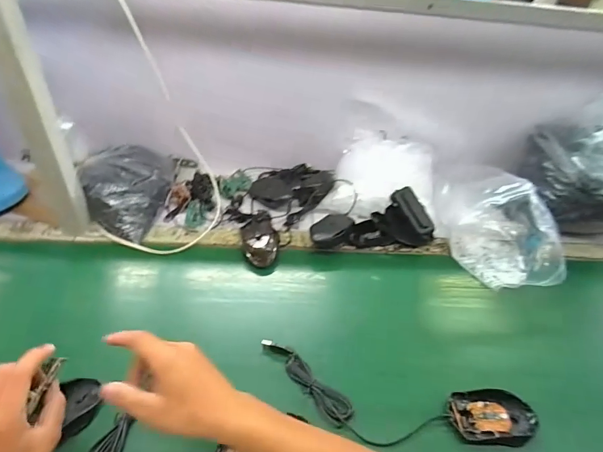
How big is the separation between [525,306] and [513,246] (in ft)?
0.392

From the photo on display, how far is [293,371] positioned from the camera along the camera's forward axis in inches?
19.86

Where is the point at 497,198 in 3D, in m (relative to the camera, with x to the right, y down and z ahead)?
(0.331, -0.046, 0.626)

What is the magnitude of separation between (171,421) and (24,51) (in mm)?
507

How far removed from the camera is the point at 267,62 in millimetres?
1102

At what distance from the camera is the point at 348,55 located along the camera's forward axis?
3.817ft

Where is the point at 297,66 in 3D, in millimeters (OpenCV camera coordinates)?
(-11, -492, 1149)

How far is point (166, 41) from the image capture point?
86.4 cm

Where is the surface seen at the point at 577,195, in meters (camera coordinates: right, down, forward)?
(0.560, -0.062, 0.754)

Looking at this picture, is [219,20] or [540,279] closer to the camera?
[540,279]

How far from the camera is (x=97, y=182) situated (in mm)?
691

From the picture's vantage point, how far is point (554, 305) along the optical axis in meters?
0.688

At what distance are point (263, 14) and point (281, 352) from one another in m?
0.898

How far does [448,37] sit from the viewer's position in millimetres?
1121

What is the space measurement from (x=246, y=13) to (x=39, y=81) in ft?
2.095

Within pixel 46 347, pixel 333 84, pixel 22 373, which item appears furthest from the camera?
pixel 333 84

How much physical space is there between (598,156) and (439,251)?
1.135 feet

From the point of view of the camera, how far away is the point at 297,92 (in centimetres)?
118.2

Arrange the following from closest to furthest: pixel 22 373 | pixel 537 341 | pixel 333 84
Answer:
pixel 22 373 < pixel 537 341 < pixel 333 84

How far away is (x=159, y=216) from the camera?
0.732 metres

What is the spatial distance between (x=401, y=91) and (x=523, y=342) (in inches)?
34.04

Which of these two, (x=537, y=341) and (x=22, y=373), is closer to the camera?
(x=22, y=373)
